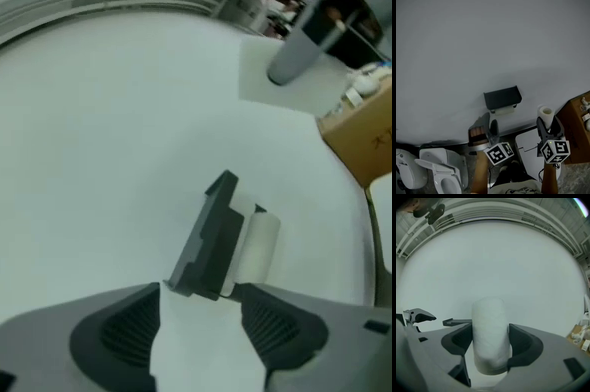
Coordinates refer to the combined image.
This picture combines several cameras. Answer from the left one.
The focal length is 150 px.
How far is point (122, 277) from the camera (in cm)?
19.1
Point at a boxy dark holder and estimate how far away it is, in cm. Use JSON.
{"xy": [209, 234], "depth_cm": 16.8}
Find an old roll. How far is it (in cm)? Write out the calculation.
Location: (259, 246)
Opposite edges: (243, 245), (273, 253)
Size in the image = sqrt((273 - 243)**2 + (253 - 245)**2) = 31 px
Real size ~ 4.2 cm
Distance = focal length * real size / size in the image = 150 * 4.2 / 31 = 20.3 cm
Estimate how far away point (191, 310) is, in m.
0.211
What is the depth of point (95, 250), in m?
0.188
